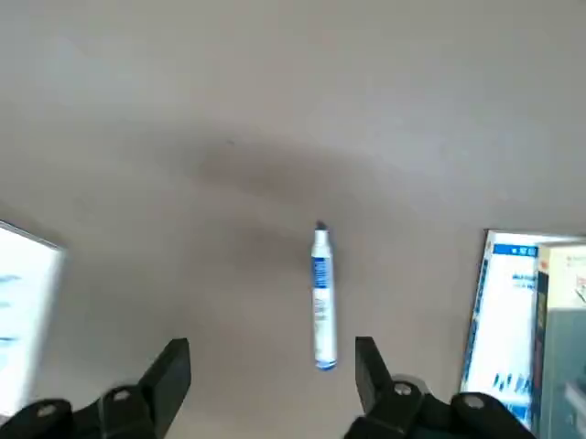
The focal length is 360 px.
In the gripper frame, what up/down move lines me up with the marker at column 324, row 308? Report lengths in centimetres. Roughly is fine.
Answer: down 4 cm
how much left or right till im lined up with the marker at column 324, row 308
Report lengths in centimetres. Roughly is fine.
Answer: right 3 cm
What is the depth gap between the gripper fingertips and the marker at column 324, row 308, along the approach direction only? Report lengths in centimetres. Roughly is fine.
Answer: 15 cm
